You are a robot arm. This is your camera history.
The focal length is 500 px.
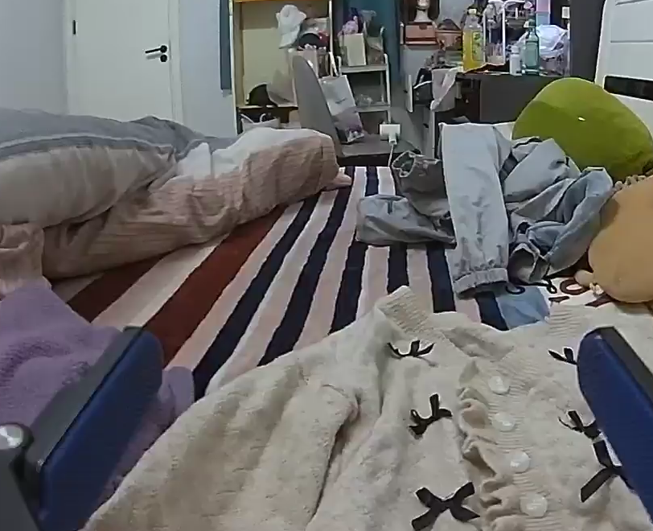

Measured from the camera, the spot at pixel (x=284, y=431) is 15.3 in away.
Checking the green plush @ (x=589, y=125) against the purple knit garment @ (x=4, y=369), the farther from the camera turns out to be the green plush.
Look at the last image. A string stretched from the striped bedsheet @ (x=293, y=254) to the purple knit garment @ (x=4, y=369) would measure 24.3 in.
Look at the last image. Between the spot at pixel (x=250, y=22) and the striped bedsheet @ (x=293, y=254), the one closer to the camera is the striped bedsheet @ (x=293, y=254).
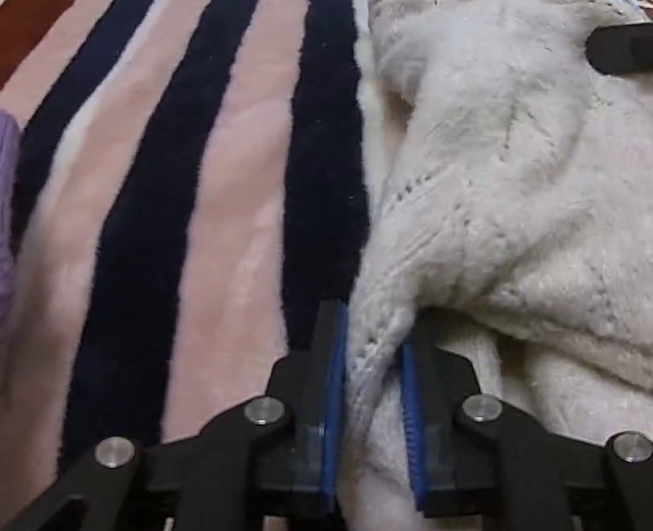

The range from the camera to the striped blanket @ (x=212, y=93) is 8.7 in.
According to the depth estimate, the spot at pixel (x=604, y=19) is 5.9 in from the camera.
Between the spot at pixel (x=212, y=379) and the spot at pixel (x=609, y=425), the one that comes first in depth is the spot at pixel (x=609, y=425).
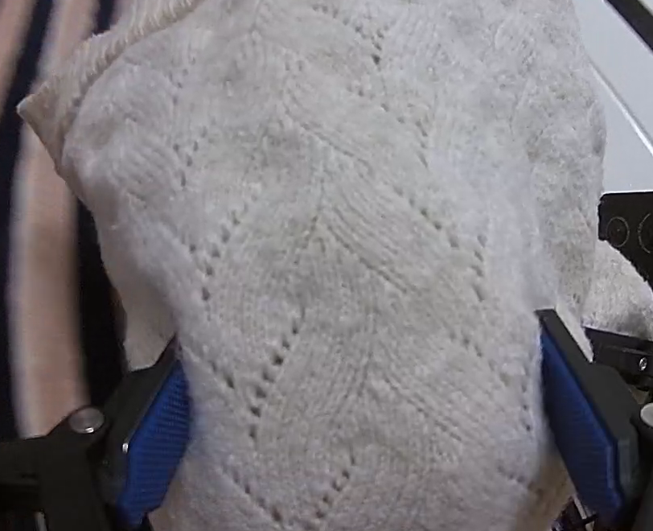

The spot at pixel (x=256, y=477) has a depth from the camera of 3.7 in.
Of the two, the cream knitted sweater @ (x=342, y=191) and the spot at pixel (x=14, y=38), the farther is the spot at pixel (x=14, y=38).
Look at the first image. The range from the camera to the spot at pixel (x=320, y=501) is 12.9 in.
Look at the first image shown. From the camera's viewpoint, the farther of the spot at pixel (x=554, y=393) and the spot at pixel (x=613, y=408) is the spot at pixel (x=554, y=393).
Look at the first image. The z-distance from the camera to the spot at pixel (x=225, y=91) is 121.8 in.
